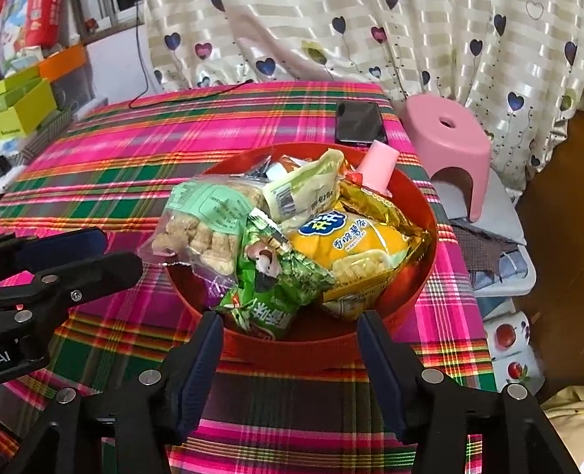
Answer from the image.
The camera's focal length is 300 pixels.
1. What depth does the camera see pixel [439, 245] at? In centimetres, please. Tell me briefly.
It's roughly 26.9 centimeters from the lens.
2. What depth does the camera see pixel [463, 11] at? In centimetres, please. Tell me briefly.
It's roughly 47.9 centimeters from the lens.
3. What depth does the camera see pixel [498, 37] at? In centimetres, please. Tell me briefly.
It's roughly 52.5 centimeters from the lens.
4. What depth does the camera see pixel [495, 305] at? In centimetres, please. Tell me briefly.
It's roughly 69.7 centimeters from the lens.
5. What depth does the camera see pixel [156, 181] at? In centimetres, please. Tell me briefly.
It's roughly 37.1 centimeters from the lens.
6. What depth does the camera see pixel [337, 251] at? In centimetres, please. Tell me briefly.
It's roughly 20.9 centimeters from the lens.
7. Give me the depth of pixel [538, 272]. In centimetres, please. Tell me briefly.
It's about 75.0 centimeters away.
